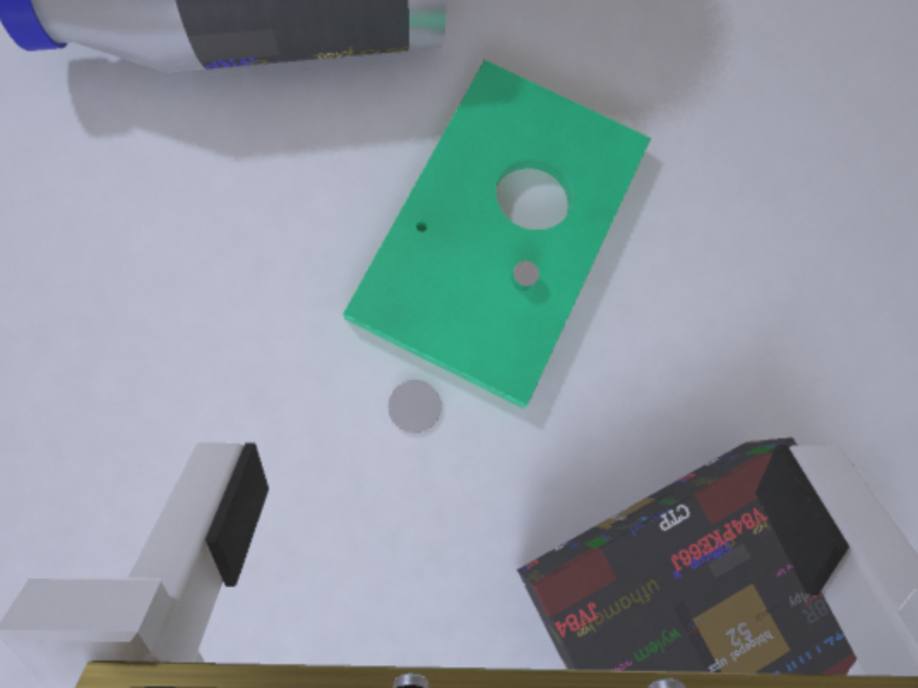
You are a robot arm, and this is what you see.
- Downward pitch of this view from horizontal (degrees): 77
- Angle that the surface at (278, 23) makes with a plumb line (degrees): 21
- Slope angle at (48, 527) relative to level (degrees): 0
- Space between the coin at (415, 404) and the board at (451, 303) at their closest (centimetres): 0.9
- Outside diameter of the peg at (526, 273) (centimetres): 1.0
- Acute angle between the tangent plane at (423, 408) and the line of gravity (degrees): 90
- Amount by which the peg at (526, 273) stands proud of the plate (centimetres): 0.7
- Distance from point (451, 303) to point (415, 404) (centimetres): 4.4
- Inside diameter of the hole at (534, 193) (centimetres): 3.4
